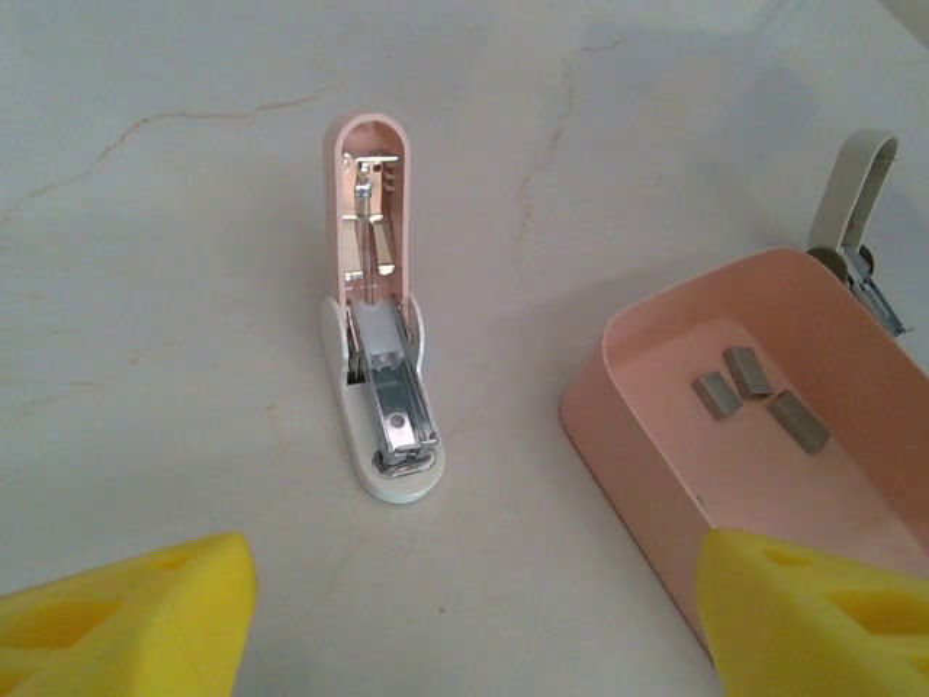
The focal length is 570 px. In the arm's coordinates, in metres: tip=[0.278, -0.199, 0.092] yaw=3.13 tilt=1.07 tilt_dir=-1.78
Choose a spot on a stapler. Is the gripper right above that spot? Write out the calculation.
Stapler: pixel (389, 392)
Going straight down, the gripper lands at: (381, 626)
Gap right in the image: about -0.007 m
Gap up in the image: about 0.060 m
Image right, in the arm's axes = (cos(yaw), sin(yaw)) = (cos(3.13), sin(3.13)) = (-1.000, 0.012)
Image up, in the arm's axes = (-sin(yaw), cos(yaw)) = (-0.012, -1.000)
Move = gap right * image right + gap up * image up = -0.007 * (-1.000, 0.012) + 0.060 * (-0.012, -1.000) = (0.006, -0.060) m
Goal = tip + move = (0.278, -0.199) + (0.006, -0.060) = (0.284, -0.259) m
Distance to move = sqrt(0.006^2 + (-0.060)^2) = 0.060 m
Lined up (within 0.02 m)? 0.060 >= 0.02, so no
